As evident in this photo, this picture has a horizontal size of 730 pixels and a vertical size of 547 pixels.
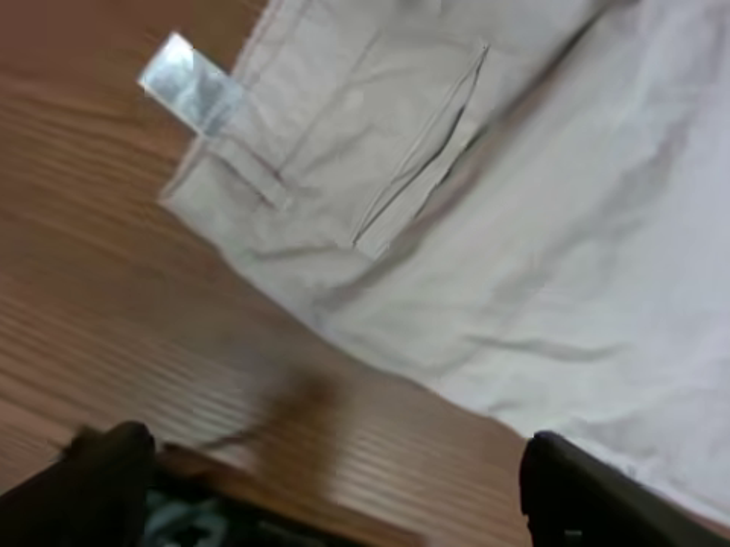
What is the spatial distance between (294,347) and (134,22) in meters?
0.217

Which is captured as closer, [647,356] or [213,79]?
[213,79]

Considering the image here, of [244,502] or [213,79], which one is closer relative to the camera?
[213,79]

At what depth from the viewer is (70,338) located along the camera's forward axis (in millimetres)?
306

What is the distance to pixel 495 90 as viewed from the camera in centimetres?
29.8

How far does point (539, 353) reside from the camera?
323mm

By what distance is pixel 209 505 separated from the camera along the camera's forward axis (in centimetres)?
29.8

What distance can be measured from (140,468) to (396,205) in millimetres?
236

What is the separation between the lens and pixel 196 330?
30.9cm

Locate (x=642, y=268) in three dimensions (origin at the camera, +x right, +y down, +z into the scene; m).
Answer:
(0.175, -0.003, 0.318)

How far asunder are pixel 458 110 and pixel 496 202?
6.1cm

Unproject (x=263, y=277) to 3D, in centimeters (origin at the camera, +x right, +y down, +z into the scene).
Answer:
(-6.3, 0.2, 30.7)

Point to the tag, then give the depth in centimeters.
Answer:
[190,84], 28.8 centimeters

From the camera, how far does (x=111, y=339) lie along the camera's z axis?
30.7 cm

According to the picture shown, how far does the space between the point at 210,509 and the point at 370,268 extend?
0.588ft

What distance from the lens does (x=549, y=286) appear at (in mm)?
317

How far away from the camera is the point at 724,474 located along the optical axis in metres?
0.341
